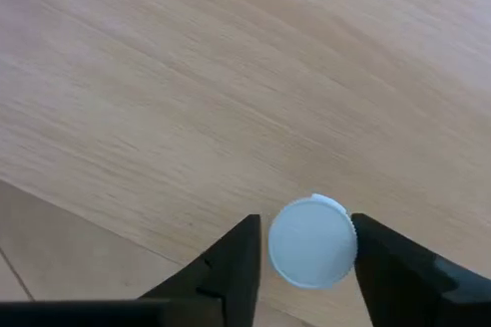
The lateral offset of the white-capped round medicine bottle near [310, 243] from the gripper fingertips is 2 mm to the left.
